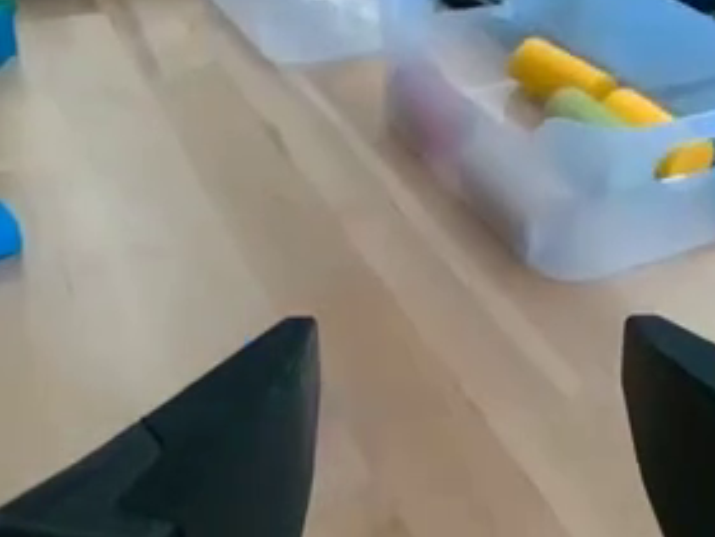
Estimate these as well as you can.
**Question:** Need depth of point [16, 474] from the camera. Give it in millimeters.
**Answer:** Roughly 276 millimeters

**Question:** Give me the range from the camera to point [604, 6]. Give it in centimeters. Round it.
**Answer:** Roughly 47 centimeters

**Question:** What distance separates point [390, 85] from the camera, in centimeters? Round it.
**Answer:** Roughly 46 centimeters

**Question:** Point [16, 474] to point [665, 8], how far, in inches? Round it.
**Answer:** Roughly 15 inches

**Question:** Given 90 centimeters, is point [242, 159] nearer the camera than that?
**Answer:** Yes

